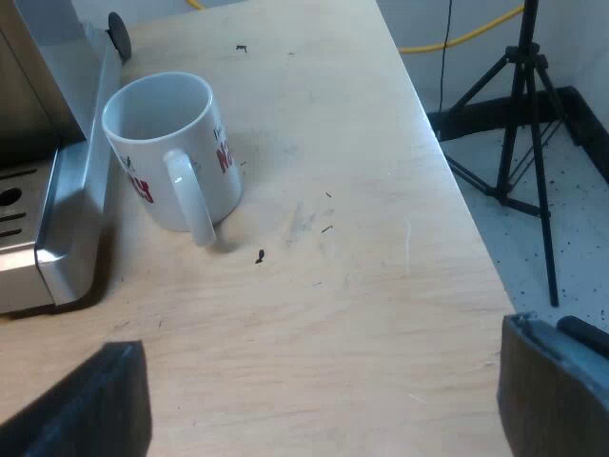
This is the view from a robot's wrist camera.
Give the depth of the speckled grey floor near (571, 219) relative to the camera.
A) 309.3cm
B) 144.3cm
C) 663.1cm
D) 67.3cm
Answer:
B)
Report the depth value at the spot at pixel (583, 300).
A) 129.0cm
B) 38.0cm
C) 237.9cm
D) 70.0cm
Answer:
A)
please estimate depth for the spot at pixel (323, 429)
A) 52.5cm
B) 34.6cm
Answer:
B)
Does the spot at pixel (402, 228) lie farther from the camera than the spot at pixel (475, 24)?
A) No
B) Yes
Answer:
A)
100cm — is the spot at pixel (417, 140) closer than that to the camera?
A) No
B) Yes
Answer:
B)
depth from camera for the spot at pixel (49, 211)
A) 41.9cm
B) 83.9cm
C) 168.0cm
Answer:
A)
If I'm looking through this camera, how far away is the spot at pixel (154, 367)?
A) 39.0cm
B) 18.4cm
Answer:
A)
